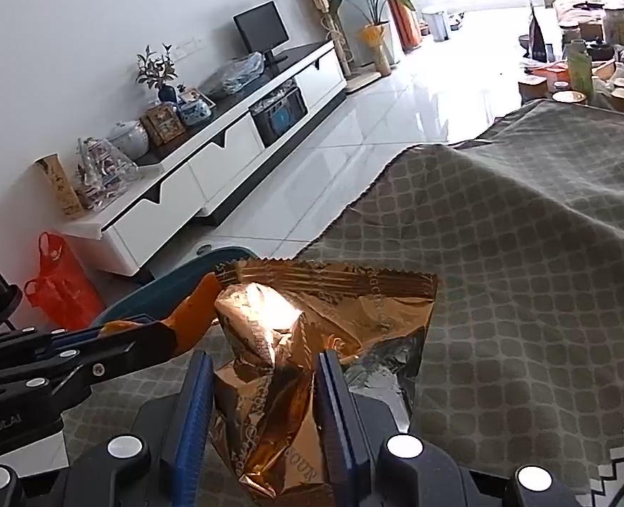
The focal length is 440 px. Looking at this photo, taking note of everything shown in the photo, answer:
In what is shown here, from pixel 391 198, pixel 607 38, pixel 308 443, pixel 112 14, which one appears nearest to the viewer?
pixel 308 443

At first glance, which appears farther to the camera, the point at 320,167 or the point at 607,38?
the point at 320,167

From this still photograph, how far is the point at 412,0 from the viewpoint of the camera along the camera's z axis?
3223 mm

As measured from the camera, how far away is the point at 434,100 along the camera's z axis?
8.092ft

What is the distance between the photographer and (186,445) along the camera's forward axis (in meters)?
0.078

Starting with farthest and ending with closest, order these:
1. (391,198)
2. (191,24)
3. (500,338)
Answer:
(191,24) > (391,198) > (500,338)

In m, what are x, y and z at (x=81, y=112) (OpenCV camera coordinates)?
(-1.014, -0.638, 1.704)

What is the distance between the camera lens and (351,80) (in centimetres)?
298.5

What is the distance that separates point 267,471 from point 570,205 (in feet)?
0.718

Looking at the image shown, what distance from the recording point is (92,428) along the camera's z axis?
0.724 ft

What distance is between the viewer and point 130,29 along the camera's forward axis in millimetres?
1867

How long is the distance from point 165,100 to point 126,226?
761 mm

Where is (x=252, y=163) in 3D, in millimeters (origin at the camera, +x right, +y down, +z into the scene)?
(-293, -445, 2151)

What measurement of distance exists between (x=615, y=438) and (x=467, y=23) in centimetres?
450.2

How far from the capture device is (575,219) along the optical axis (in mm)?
209

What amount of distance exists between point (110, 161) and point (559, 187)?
180.3 centimetres

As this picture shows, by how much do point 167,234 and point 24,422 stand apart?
173.5 centimetres

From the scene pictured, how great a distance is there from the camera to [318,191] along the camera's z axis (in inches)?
77.79

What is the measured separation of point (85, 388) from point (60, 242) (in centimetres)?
168.5

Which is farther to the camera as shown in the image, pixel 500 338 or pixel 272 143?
pixel 272 143

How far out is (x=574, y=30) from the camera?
1.371 m

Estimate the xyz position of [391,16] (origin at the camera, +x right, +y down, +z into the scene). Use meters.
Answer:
(0.674, -1.867, 3.118)
